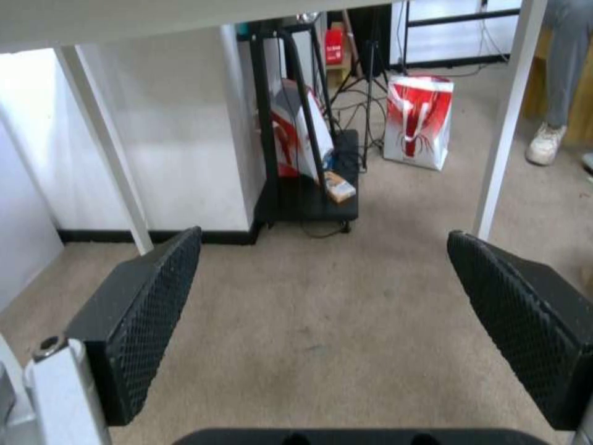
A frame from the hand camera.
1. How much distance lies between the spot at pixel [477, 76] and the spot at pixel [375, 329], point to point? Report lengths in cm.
I get 225.0 cm.
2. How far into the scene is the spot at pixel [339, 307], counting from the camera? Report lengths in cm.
Roughly 93.7 cm.
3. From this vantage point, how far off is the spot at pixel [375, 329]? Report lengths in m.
Looks like 0.865 m.
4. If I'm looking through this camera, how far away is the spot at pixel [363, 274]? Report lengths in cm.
102.3 cm from the camera.
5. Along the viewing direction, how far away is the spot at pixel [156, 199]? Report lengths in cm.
Roughly 117.2 cm.
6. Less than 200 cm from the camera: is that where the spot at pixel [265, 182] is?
Yes
